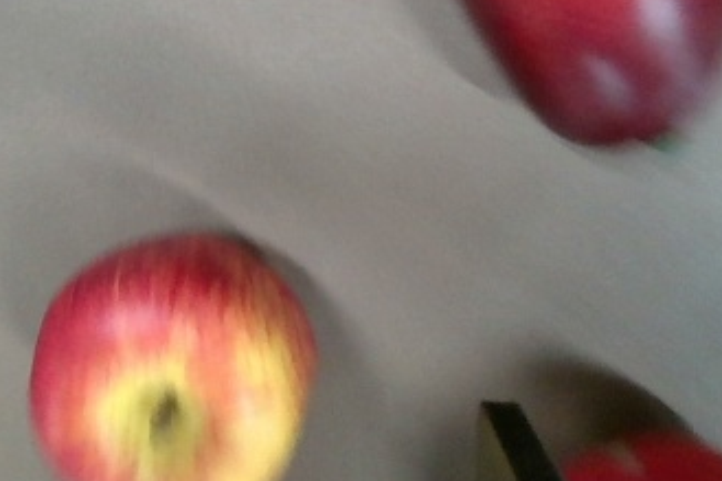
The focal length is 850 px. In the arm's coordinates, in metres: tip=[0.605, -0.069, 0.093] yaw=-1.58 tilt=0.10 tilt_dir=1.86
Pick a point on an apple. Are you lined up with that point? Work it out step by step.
Apple: pixel (176, 348)
Spot straight below the gripper: (252, 365)
Offset right in the image ≈ -0.018 m
Offset up in the image ≈ 0.005 m
Image right, in the arm's axes = (cos(yaw), sin(yaw)) = (cos(-1.58), sin(-1.58)) = (-0.009, -1.000)
Image up, in the arm's axes = (-sin(yaw), cos(yaw)) = (1.000, -0.009)
Move = offset right · image right + offset up · image up = -0.018 · (-0.009, -1.000) + 0.005 · (1.000, -0.009) = (0.005, 0.018) m
Goal = tip + move = (0.605, -0.069) + (0.005, 0.018) = (0.610, -0.051) m
Length of the move = √(0.005² + 0.018²) = 0.019 m
Lined up (within 0.02 m)? 0.019 < 0.02, so yes
